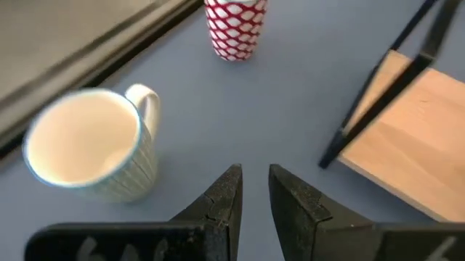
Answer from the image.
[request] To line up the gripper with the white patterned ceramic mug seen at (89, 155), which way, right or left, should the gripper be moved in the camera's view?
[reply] Left.
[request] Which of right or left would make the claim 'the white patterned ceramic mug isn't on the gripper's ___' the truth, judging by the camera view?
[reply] Right.
